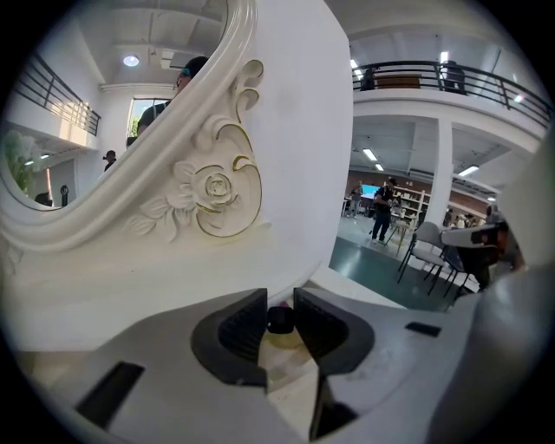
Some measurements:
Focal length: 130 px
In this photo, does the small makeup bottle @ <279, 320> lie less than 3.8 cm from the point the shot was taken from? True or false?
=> False
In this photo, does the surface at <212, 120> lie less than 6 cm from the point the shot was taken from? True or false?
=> False
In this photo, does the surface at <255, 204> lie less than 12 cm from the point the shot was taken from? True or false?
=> False
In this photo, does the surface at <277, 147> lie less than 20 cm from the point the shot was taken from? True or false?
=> False
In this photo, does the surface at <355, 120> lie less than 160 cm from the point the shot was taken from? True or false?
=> False
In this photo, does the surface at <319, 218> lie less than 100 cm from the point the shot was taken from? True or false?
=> True
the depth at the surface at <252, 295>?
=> About 8.9 cm.
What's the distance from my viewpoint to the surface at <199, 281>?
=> Close to 13.7 cm.
